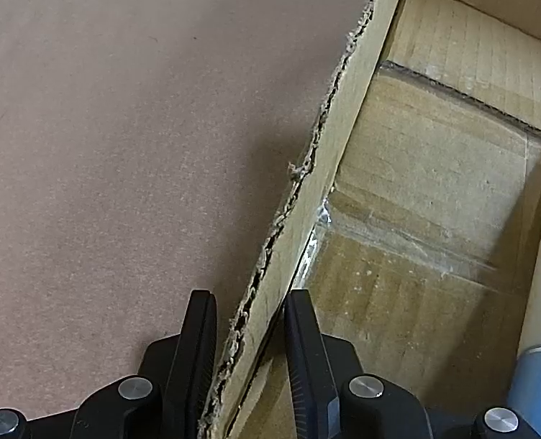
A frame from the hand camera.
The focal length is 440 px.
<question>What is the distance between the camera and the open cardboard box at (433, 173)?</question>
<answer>around 159 mm</answer>
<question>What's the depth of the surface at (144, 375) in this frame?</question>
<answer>around 89 mm</answer>
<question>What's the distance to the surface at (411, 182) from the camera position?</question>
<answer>around 157 mm</answer>
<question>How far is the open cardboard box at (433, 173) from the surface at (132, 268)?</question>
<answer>around 114 mm</answer>
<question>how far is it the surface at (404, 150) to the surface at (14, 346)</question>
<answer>around 158 mm</answer>
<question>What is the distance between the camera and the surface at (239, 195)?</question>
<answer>around 155 mm</answer>
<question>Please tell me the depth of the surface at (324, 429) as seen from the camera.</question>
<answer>around 75 mm</answer>
